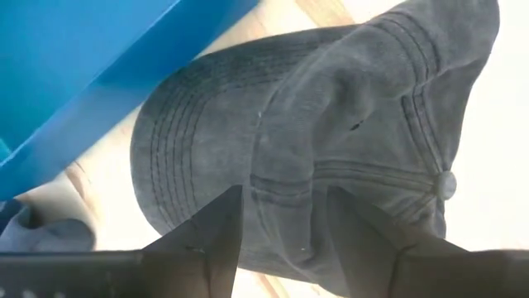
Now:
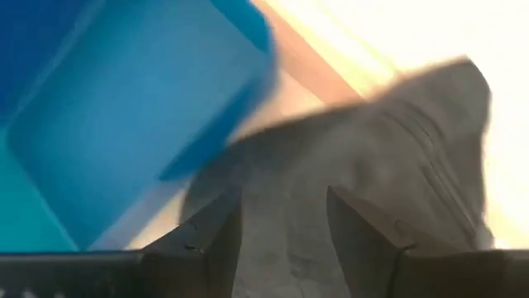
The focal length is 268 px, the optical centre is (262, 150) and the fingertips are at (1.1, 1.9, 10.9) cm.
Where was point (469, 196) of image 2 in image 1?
[445, 144]
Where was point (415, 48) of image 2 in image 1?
out of view
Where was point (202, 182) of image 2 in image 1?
[164, 94]
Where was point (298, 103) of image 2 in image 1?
[283, 20]
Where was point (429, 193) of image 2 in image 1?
[406, 136]
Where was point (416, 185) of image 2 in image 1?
[395, 126]
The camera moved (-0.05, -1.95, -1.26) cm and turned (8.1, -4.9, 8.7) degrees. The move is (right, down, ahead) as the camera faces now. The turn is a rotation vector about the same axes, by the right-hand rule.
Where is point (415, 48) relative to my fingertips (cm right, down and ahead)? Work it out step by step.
Same point in image 1: out of view, so can't triangulate
Estimated depth ≈ 17.2 cm
Right of the camera = (x − centre x) × depth ÷ focal length = (415 − 262) × 17.2 ÷ 268 = 9.8 cm
Down from the camera = (y − centre y) × depth ÷ focal length = (48 − 150) × 17.2 ÷ 268 = -6.5 cm
Offset = (right, down, depth) − fingertips = (9.8, -6.5, 17.2) − (1.1, 1.9, 10.9) = (8.7, -8.4, 6.3) cm
Between the fingers? no
